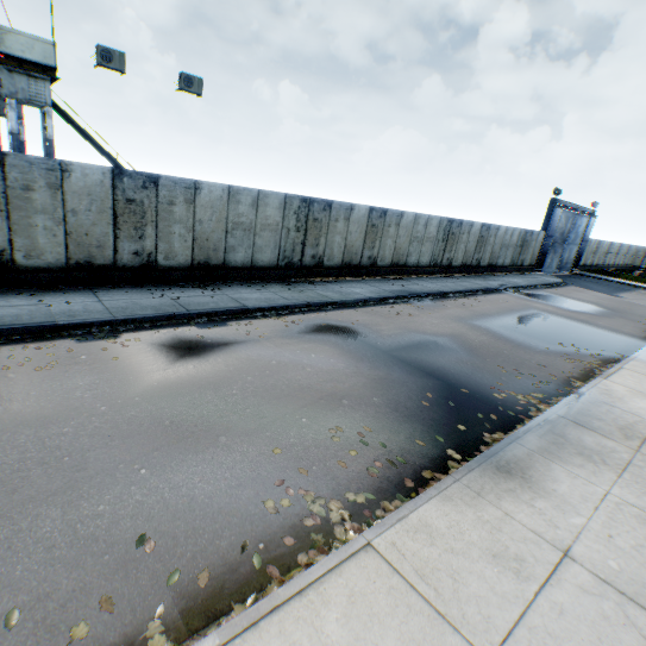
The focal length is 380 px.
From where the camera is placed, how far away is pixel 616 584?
424 centimetres

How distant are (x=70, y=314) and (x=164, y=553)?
7.08 m

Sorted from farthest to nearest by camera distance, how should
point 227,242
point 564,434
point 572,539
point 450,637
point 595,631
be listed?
point 227,242
point 564,434
point 572,539
point 595,631
point 450,637

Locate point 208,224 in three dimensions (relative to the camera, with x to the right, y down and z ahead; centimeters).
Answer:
(-395, -340, 1285)

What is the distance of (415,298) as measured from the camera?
1729cm

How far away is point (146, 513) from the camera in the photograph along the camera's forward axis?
4.23 metres

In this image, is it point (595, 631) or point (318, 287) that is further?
point (318, 287)

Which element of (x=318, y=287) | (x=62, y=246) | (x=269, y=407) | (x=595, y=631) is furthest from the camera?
(x=318, y=287)

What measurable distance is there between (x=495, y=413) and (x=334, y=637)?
19.4 ft

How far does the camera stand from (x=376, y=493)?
5193 millimetres

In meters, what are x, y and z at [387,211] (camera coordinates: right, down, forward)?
(3.08, -5.47, 18.70)

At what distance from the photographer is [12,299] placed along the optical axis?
29.8 ft

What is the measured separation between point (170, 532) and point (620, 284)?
43.8 meters

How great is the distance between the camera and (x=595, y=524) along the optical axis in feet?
16.7

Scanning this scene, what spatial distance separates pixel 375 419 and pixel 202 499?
342cm

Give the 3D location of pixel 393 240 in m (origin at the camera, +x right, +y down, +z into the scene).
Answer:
(3.55, -4.24, 19.76)

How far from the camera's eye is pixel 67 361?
23.3 feet

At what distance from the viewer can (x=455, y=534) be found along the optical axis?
449cm

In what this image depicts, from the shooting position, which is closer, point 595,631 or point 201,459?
point 595,631

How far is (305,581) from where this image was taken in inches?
143

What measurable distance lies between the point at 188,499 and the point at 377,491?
2463 millimetres

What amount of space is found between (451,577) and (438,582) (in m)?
0.17
